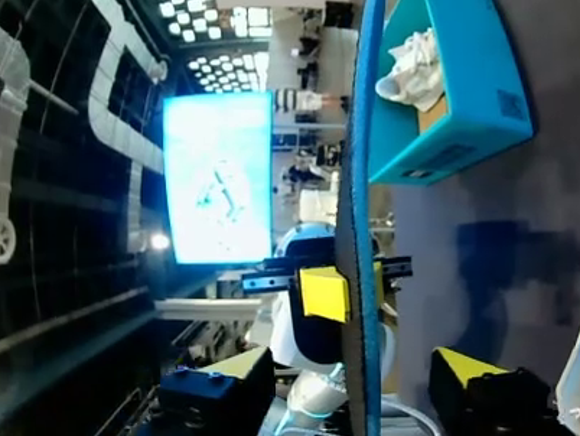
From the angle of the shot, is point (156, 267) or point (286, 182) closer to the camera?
point (286, 182)

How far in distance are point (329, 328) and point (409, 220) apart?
59.9cm

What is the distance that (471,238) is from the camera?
47.2cm

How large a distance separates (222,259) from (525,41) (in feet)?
6.04

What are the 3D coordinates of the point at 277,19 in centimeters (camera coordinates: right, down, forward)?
(-50.0, -437.6, 572.9)

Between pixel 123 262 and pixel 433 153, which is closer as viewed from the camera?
pixel 433 153

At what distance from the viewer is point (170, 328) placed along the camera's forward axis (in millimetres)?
6140

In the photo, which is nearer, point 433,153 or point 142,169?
point 433,153

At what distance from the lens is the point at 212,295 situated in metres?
6.28

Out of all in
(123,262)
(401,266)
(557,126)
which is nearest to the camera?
(401,266)

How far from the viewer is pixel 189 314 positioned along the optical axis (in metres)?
5.82

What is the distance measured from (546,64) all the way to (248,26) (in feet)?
23.00

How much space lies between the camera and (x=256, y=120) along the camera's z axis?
5.253 feet

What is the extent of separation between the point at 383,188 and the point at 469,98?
314.0 cm

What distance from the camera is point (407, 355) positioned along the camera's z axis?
0.76 meters

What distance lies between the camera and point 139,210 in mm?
5664

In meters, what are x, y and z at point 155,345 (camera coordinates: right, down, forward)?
(-2.969, 2.557, 5.577)

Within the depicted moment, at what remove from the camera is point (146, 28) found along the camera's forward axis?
5095mm

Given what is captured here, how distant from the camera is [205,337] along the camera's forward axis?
255.47 inches

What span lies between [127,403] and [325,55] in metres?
7.97

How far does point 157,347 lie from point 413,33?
6.75 m

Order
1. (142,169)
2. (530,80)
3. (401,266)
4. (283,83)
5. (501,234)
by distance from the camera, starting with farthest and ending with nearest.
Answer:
(283,83) → (142,169) → (501,234) → (530,80) → (401,266)

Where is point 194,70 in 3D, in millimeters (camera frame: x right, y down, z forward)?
(-2437, -3498, 6442)
